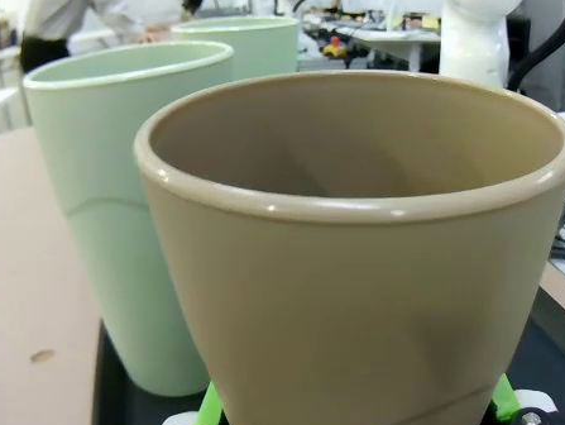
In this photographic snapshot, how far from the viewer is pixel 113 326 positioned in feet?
0.664

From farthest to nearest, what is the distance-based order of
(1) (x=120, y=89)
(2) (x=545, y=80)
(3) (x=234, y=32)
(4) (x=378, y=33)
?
(2) (x=545, y=80) → (4) (x=378, y=33) → (3) (x=234, y=32) → (1) (x=120, y=89)

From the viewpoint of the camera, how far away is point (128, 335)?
0.199 m

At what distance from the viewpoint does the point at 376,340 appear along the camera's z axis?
0.061m

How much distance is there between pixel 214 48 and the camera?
18.8 centimetres

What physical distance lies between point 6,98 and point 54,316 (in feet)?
3.537

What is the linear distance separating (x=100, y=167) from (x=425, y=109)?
0.107 metres

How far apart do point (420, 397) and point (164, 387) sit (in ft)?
0.582

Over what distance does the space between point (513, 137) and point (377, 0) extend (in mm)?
2195

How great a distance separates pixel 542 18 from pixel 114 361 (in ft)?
12.229

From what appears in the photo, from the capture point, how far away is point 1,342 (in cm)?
25.6

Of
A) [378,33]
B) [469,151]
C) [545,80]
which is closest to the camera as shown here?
[469,151]

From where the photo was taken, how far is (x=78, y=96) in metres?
0.136

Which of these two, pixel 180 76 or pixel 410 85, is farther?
pixel 180 76

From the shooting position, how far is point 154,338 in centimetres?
19.7

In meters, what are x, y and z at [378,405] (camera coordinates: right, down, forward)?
(0.015, 0.032, 0.070)

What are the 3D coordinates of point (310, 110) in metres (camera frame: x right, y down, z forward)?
(0.007, -0.025, 0.113)

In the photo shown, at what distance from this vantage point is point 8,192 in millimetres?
467

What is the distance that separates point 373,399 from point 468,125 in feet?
0.216

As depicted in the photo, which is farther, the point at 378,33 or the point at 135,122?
the point at 378,33

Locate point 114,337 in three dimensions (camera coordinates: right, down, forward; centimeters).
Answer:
(-8.2, 6.0, 20.8)

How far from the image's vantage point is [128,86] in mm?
137
